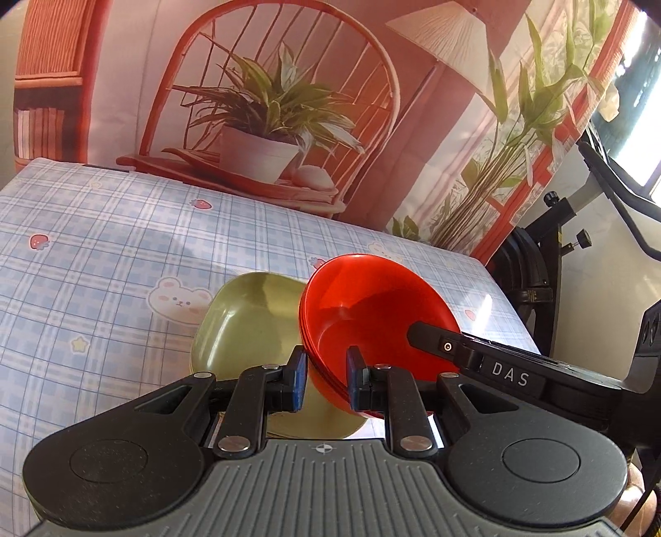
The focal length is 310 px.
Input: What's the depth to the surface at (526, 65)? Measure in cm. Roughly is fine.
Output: 41 centimeters
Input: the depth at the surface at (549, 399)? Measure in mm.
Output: 98 millimeters
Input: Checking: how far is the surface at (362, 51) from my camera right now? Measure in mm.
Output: 396 millimeters
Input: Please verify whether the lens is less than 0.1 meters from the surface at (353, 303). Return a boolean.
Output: false
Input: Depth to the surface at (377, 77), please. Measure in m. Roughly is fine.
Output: 0.43 meters
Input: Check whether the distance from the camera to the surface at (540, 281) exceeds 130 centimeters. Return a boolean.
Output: false
